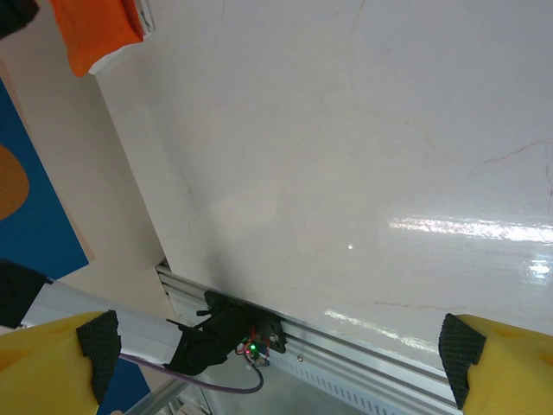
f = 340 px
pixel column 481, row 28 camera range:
212 mm
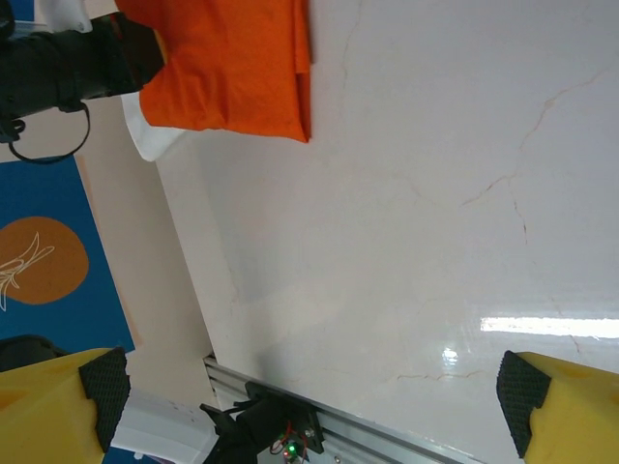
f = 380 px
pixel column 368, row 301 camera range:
373 mm
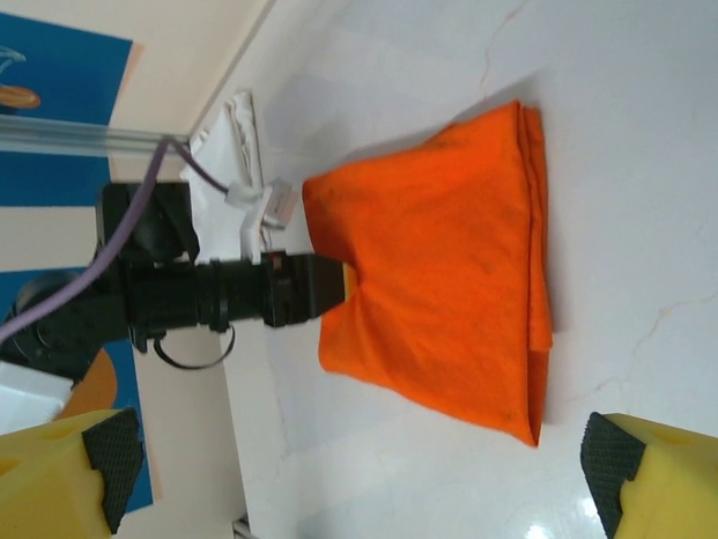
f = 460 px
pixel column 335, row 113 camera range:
469 mm
